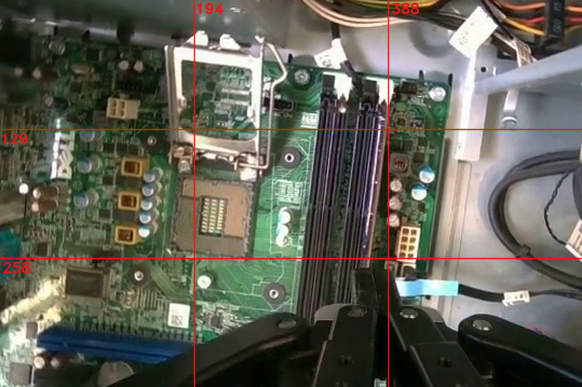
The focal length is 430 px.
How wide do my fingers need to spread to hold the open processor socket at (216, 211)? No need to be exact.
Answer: Something like 0.04 metres.
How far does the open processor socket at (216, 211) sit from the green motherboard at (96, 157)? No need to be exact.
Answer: Looks like 0.07 metres.
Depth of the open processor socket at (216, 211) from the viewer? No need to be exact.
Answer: 0.23 metres.
